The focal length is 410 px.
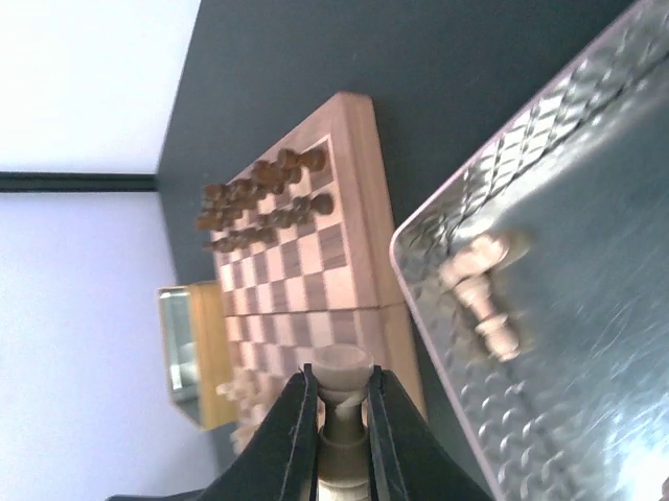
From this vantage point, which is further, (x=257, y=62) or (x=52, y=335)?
(x=52, y=335)

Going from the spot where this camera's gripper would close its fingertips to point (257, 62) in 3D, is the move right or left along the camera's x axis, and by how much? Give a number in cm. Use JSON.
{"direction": "left", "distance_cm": 7.6}

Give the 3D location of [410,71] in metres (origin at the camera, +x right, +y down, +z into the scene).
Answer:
(0.048, -0.109, 0.246)

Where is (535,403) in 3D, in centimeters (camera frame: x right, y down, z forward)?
(9.8, 7.3, 19.4)

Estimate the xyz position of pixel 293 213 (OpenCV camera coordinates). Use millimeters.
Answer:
(-28, -29, 305)

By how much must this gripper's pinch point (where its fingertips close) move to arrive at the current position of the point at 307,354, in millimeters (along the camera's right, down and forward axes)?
(-21, 49, 232)

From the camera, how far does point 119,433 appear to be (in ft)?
2.216

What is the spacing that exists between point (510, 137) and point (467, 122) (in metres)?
0.067

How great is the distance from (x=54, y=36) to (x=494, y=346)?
0.668 m

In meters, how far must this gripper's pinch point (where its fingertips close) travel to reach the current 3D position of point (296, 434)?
0.033

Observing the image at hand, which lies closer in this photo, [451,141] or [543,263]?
[543,263]

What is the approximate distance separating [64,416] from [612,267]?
775mm

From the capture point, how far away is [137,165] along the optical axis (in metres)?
0.847

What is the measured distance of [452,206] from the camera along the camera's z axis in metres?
0.193

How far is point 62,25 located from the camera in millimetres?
540

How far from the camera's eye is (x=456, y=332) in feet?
0.649

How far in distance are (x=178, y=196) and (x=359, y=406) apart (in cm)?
68.4

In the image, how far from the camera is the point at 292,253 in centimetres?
33.5

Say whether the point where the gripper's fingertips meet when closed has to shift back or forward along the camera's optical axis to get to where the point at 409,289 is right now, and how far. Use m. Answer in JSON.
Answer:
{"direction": "forward", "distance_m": 0.102}

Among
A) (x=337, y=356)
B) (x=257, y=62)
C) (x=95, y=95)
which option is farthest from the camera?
(x=95, y=95)

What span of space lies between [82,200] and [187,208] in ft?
1.029

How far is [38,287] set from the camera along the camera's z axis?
71.5cm

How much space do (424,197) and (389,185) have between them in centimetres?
3.2

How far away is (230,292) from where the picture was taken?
0.459 m

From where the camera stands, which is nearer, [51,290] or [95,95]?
[95,95]

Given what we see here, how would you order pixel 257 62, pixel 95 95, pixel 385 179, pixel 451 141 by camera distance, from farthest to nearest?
pixel 95 95, pixel 257 62, pixel 385 179, pixel 451 141

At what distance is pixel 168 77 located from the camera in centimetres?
67.2
